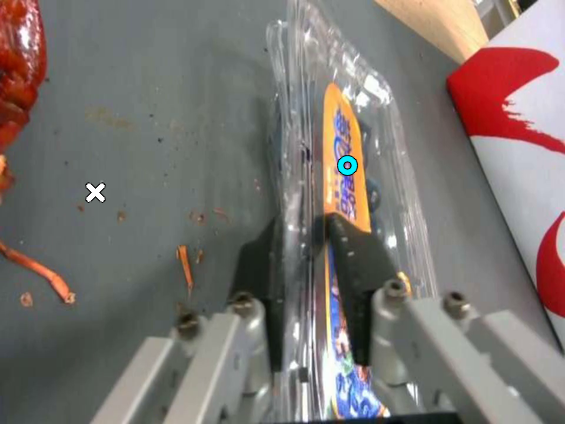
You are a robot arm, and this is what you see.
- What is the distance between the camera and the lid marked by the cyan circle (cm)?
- 15.8 cm
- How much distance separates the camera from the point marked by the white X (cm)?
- 11.4 cm
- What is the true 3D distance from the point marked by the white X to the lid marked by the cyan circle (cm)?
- 12.1 cm
